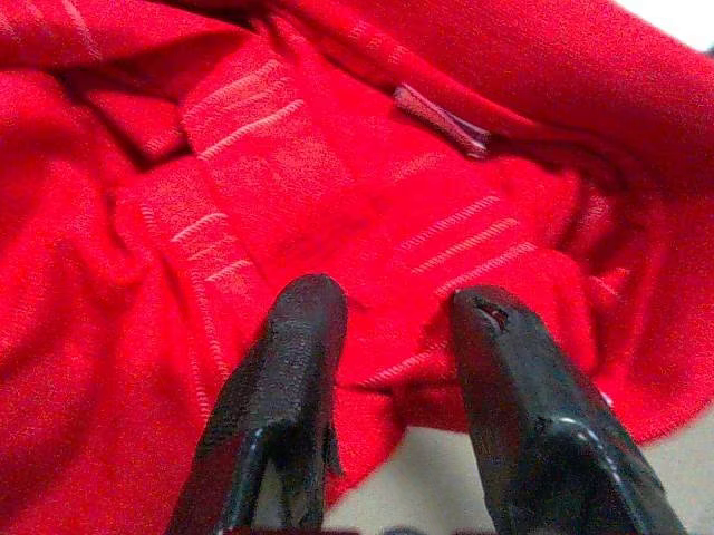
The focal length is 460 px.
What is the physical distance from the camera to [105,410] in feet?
0.31

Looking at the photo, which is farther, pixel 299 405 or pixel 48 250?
pixel 48 250

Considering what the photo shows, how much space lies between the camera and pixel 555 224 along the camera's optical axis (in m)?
0.12

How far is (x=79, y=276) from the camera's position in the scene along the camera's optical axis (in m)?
0.10

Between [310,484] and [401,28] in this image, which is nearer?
[310,484]

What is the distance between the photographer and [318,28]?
0.12 m

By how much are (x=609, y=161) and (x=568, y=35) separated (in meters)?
0.03

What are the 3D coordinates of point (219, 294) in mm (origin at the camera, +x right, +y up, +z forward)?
(-32, -5, 104)

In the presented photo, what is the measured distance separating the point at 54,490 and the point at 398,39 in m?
0.13

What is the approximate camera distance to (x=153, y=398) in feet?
0.32

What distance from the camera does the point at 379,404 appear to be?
0.10m

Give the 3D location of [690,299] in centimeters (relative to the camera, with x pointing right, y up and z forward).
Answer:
(7.2, -0.6, 9.8)

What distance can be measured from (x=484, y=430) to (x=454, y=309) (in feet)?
0.10

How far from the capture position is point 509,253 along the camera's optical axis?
0.358 feet

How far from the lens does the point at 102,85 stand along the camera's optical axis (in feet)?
0.37

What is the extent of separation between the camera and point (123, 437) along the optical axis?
0.310ft

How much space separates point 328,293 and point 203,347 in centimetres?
3.0

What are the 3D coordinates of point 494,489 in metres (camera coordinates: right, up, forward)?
(0.021, -0.034, 0.070)

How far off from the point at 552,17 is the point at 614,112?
2.5 cm

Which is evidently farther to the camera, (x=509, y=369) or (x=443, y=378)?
(x=443, y=378)

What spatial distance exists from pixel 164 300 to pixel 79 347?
0.02m
